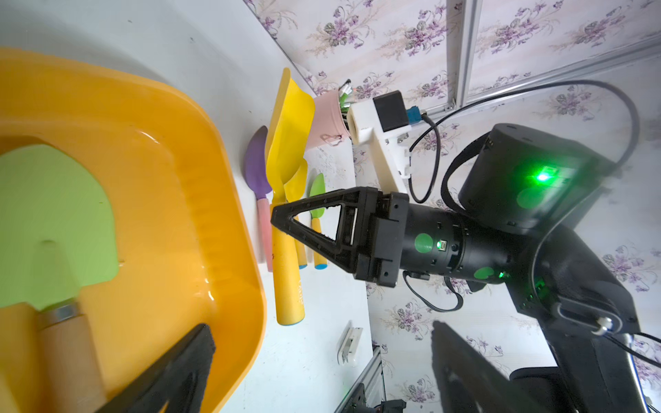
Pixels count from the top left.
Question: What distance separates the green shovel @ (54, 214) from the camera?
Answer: roughly 0.159 m

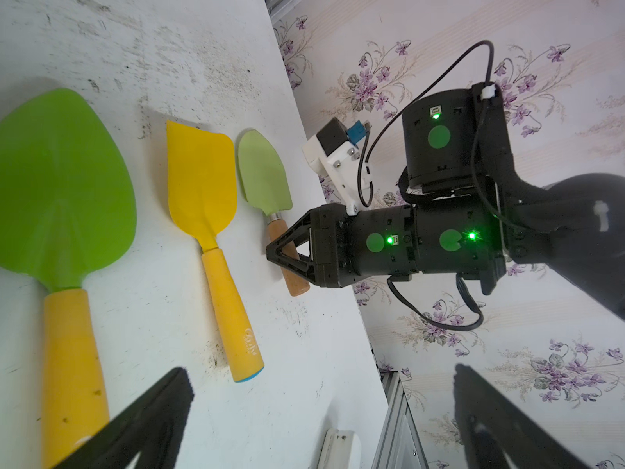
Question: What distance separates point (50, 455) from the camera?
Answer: roughly 0.125 m

